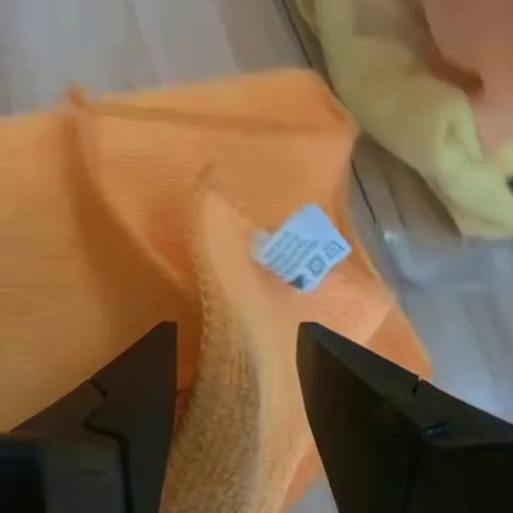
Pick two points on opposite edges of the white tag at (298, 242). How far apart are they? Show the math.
Real size ≈ 1.9 cm
Opposite edges: (282, 226), (328, 273)
Size in pixels = √((328 − 282)² + (273 − 226)²) = 66 px
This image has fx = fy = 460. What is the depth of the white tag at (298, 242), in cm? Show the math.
Distance = focal length × real size / size in pixels = 460 × 1.9 / 66 = 13.2 cm
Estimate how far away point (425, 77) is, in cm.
18.1
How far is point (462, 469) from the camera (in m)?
0.050
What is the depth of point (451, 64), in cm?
17.6
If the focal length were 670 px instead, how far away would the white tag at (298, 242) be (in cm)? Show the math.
Distance = focal length × real size / size in pixels = 670 × 1.9 / 66 = 19.3 cm
